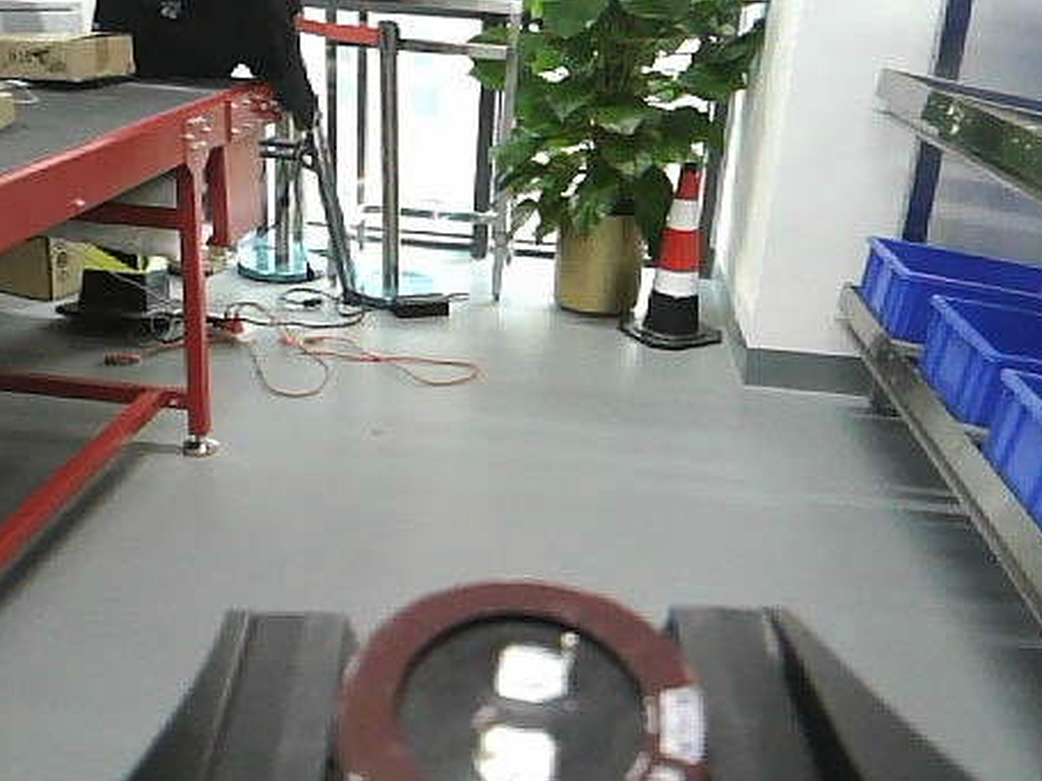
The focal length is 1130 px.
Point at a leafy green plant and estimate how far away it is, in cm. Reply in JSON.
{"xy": [630, 44], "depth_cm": 316.8}
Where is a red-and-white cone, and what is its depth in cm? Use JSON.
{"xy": [672, 324], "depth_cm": 330.2}
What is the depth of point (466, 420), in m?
2.765
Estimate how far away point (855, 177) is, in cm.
281.3
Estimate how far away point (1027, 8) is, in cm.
260.7
